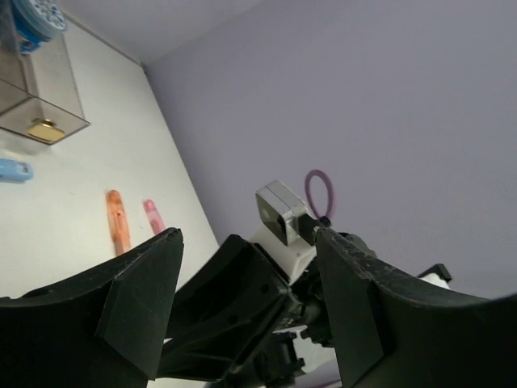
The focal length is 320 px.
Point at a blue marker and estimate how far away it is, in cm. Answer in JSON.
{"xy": [13, 171], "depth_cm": 33.0}
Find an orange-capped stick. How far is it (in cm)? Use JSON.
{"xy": [119, 229], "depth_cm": 46.0}
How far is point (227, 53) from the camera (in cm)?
86.9
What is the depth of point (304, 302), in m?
0.32
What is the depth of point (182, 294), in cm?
25.6
